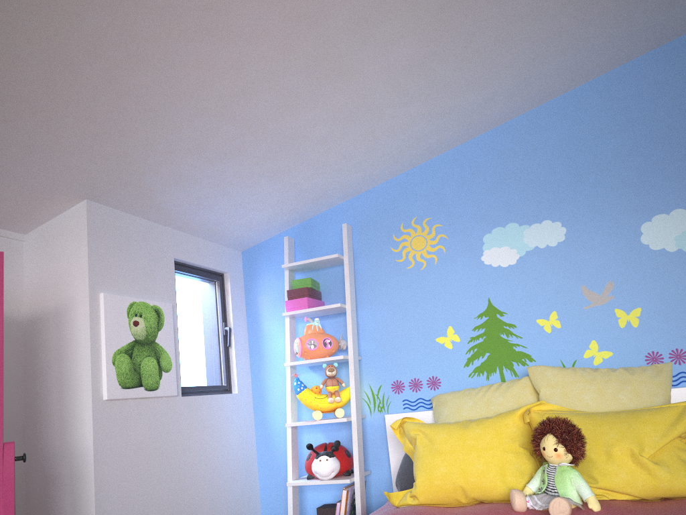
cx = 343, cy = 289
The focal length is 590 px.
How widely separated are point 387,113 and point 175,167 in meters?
0.94

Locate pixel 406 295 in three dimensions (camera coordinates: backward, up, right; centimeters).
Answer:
(-316, -3, 34)

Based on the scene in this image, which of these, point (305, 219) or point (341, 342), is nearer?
point (341, 342)

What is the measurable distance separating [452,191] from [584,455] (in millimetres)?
1582

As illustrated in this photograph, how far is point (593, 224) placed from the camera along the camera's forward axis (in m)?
2.85

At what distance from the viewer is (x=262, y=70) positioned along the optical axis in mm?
2075

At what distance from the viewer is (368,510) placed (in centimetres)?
310

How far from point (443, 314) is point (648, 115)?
4.46ft

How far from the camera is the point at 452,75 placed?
8.18 feet

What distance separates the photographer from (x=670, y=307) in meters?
2.68

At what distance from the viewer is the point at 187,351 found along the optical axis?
3.06 meters

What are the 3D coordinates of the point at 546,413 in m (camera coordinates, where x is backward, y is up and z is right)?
(-2.30, -0.48, 0.79)

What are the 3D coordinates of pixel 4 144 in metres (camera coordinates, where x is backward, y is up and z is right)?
(-2.01, 0.49, -1.15)

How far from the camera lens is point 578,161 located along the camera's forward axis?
2.91m

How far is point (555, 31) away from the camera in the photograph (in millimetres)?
2430

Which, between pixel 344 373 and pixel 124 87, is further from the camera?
pixel 344 373

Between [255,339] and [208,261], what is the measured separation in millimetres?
551

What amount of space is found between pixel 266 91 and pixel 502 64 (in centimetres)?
105

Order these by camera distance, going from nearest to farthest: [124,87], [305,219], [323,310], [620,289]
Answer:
1. [124,87]
2. [620,289]
3. [323,310]
4. [305,219]

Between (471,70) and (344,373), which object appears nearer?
(471,70)

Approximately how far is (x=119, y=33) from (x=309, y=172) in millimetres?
1291

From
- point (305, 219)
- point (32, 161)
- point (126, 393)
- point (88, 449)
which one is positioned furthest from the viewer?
point (305, 219)

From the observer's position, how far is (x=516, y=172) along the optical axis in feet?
9.92
